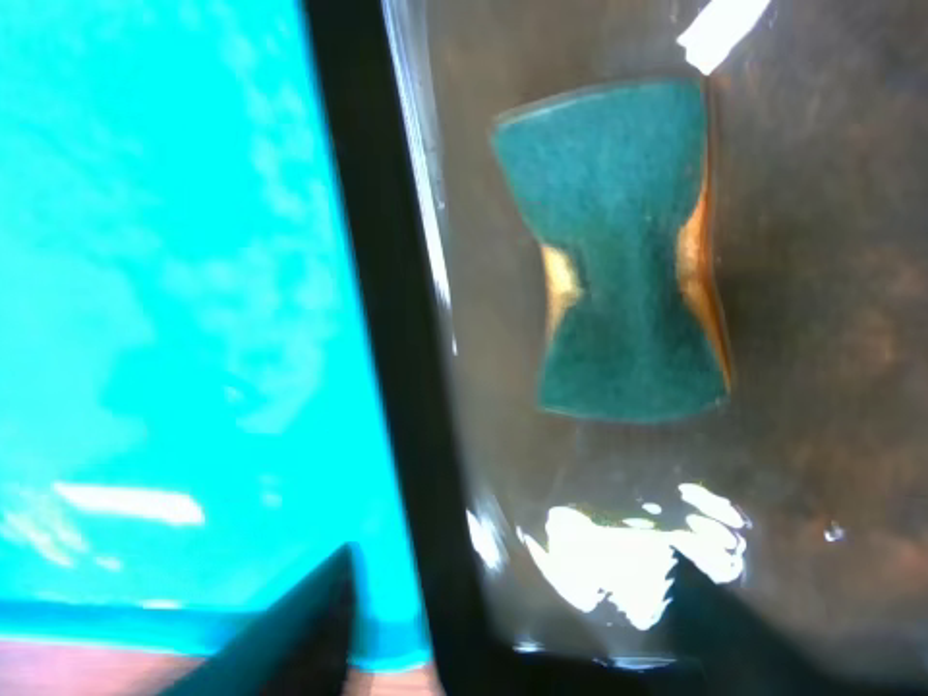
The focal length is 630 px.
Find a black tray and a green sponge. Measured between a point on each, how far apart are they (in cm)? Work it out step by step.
Black tray: at (379, 290), depth ≈ 19.3 cm
Green sponge: at (627, 252), depth ≈ 17.8 cm
Difference across the image ≈ 7.4 cm
Depth difference = 19.3 - 17.8 = 1.5 cm
Total distance = √(difference across the image² + depth difference²) = √(7.4² + 1.5²) = 7.6 cm
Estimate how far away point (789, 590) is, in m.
0.220
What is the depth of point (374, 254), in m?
0.191
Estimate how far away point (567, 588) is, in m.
0.247
